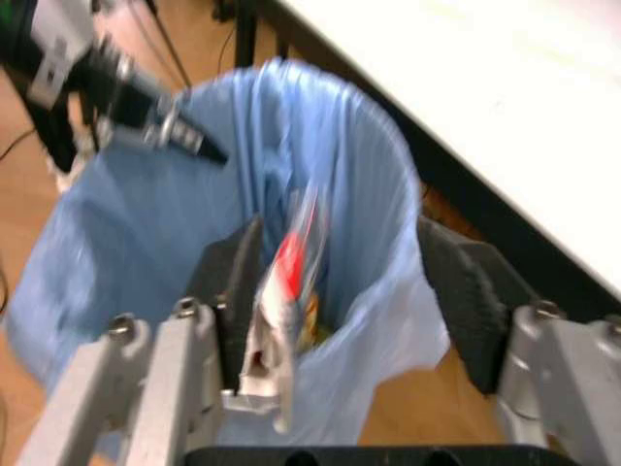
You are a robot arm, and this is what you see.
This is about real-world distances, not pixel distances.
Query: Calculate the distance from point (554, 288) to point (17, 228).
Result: It comes to 1607 mm.
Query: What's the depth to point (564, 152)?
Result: I'd estimate 249 mm.
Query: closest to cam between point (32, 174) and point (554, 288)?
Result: Point (554, 288) is closer.
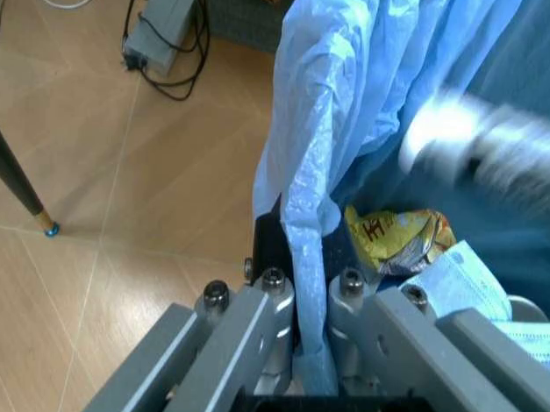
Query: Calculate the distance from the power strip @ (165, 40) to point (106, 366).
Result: It comes to 740 mm.
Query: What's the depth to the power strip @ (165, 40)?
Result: I'd estimate 926 mm.
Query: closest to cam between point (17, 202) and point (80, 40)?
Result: Point (17, 202) is closer.
